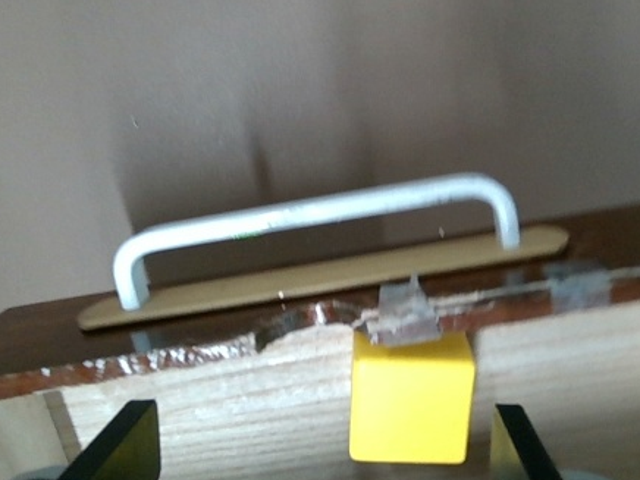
State whether the gripper appears to the left or right of the yellow block at pixel (413, 391) in the photo.
left
Would the white handle remain out of reach after the fingertips travel 0.06 metres straight toward it?
Yes
Hey, in this wrist-cam shot, is the white handle down or up from the yellow block at pixel (413, 391)?
up
would the gripper's fingertips end up short of the yellow block at pixel (413, 391) after going 0.03 metres forward?
Yes
